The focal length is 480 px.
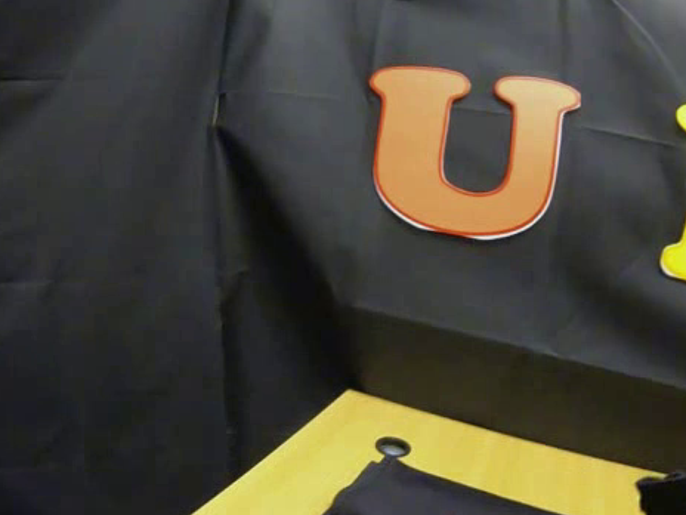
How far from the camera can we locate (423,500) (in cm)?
49.6

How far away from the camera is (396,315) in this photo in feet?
2.378

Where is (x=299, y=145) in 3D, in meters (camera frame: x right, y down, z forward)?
(-0.068, -0.209, 0.754)

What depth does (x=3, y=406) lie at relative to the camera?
561 millimetres

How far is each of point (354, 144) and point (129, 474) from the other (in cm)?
77.4

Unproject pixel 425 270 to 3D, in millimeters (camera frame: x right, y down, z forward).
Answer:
(123, 19, 704)

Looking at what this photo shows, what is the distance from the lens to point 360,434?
693 mm

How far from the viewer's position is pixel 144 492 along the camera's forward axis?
2.452 feet

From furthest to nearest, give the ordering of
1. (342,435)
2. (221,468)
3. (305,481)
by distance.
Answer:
(221,468), (342,435), (305,481)

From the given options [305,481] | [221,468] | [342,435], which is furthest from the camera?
[221,468]

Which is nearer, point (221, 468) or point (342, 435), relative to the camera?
point (342, 435)

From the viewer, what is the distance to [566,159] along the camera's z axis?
1.994 feet

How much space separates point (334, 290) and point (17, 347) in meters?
0.515

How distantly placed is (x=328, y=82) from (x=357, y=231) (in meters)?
0.291

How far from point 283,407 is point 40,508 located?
531 mm

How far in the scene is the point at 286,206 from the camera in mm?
771

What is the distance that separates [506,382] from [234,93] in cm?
70.1

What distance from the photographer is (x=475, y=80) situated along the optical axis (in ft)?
2.162

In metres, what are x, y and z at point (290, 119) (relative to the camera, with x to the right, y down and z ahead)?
(-0.082, -0.263, 0.752)

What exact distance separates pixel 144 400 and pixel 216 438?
0.195 metres

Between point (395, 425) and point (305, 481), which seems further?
point (395, 425)

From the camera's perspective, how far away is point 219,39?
75.2cm
